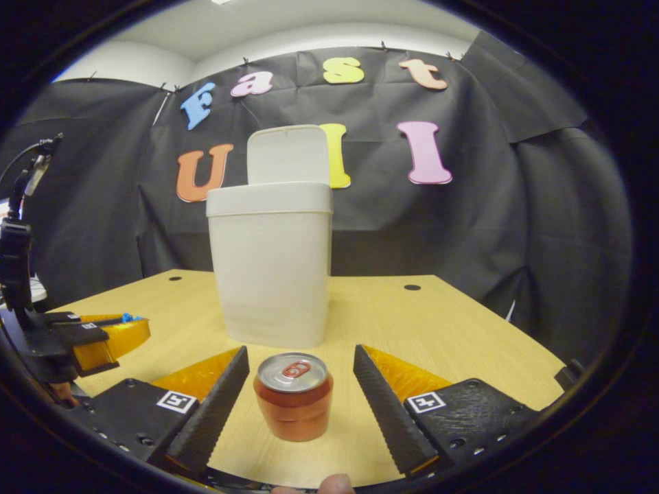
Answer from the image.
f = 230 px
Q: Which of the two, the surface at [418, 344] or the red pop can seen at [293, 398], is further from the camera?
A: the surface at [418, 344]
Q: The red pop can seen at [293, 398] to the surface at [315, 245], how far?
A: 0.231 metres
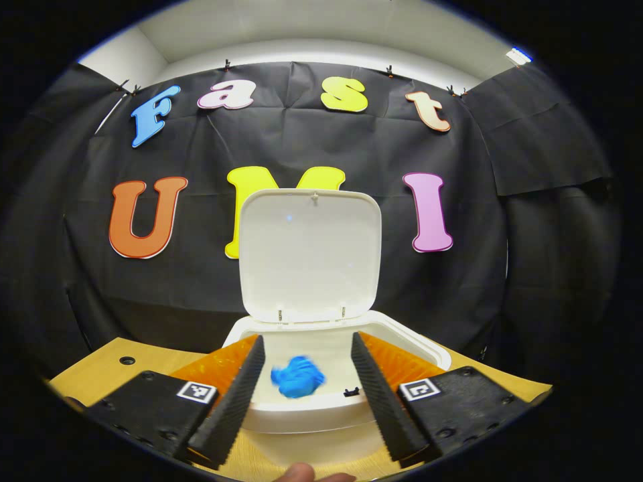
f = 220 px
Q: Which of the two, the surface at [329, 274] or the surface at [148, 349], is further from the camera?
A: the surface at [148, 349]
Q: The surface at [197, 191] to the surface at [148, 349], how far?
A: 0.562 metres
